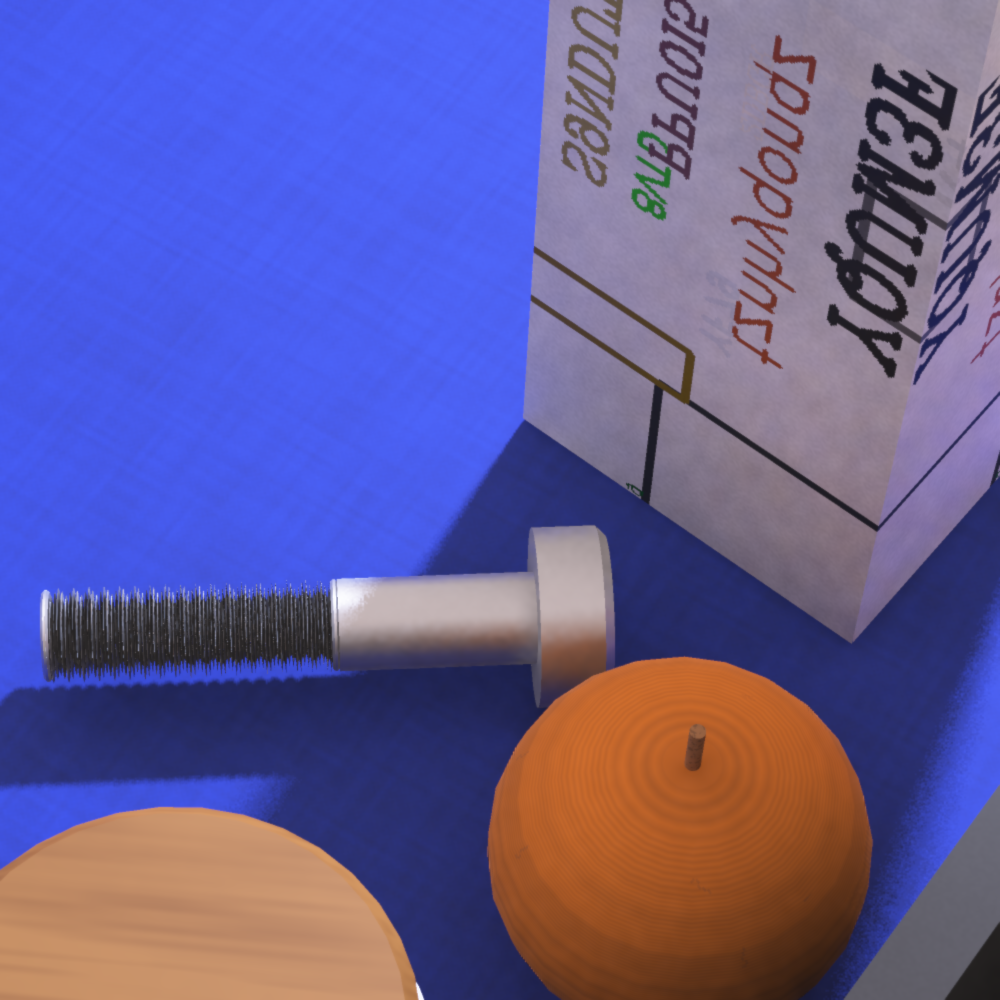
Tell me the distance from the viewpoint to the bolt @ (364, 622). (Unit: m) 0.576
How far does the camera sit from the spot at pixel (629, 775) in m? 0.526
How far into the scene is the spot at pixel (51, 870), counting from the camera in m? 0.466
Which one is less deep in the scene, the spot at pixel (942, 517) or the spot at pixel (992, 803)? spot at pixel (992, 803)
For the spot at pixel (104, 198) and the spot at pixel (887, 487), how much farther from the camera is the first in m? 0.090
